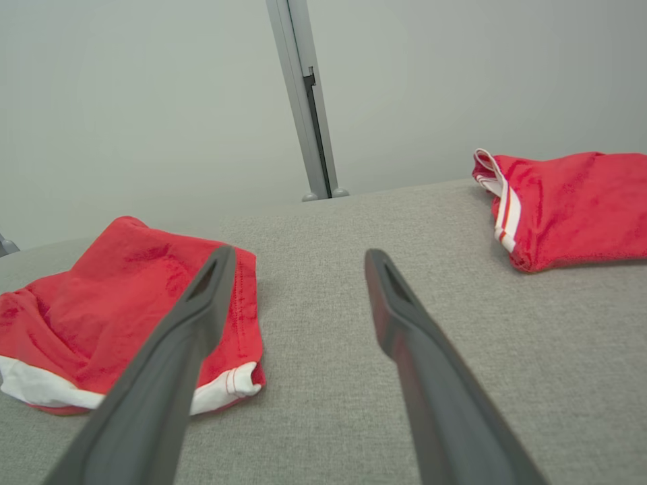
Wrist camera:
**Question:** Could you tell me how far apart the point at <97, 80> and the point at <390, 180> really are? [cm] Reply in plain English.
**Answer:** The distance of the point at <97, 80> from the point at <390, 180> is about 66.2 cm.

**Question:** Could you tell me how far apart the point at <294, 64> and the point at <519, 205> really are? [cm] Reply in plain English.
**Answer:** The distance of the point at <294, 64> from the point at <519, 205> is about 49.8 cm.

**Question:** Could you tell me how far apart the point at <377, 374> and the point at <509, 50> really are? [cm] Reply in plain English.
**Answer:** The distance of the point at <377, 374> from the point at <509, 50> is about 62.8 cm.

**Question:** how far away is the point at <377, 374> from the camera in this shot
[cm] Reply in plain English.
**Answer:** In this image, the depth of the point at <377, 374> is roughly 22.1 cm.

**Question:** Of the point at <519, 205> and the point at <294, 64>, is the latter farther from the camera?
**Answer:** yes

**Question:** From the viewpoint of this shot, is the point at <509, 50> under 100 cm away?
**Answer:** yes

